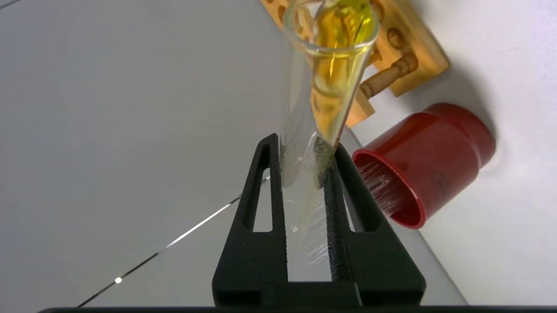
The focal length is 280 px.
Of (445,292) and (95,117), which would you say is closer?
(95,117)

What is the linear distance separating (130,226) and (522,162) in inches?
17.17

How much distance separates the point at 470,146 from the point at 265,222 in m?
0.270

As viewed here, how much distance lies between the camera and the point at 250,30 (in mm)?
436

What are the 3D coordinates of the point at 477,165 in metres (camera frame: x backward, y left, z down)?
(-0.234, -0.164, 0.007)

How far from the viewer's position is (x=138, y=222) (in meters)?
0.385

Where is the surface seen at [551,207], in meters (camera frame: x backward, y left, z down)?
(-0.228, -0.220, 0.041)

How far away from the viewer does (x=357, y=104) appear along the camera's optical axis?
21.2cm

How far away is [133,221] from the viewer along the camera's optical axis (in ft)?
1.259

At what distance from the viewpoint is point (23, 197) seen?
0.362 metres

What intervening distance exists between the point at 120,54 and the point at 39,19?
116 mm

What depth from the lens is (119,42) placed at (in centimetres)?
39.7

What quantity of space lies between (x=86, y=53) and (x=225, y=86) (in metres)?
0.195

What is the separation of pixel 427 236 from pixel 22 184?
22.78 inches

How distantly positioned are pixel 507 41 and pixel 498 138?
84 millimetres

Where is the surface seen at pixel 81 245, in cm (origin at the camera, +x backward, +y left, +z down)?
(-37.0, 26.1, 11.8)

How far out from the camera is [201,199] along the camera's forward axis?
0.401 m

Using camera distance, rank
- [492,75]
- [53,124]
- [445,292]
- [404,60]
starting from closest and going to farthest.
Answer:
[492,75] → [404,60] → [53,124] → [445,292]

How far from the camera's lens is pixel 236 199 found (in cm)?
40.9

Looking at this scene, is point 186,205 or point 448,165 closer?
point 448,165

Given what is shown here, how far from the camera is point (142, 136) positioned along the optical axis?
39.3 cm

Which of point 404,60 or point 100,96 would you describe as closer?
point 404,60

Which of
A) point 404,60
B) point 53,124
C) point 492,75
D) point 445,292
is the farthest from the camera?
point 445,292
